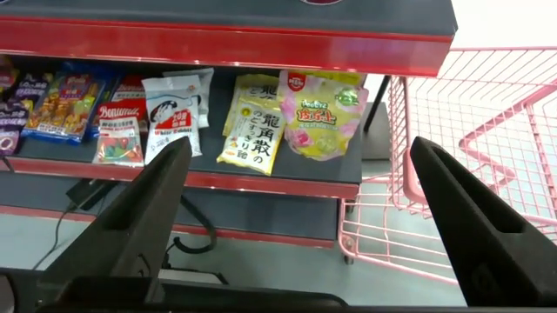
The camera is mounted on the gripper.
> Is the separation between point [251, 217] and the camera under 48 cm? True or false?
False
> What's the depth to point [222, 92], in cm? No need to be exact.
Roughly 76 cm from the viewpoint.
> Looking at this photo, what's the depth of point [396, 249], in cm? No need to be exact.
102 cm from the camera.
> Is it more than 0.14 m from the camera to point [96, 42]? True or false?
True
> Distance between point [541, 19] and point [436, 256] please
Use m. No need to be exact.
1.61 m
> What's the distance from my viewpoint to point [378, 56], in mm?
I'd say 283 mm.
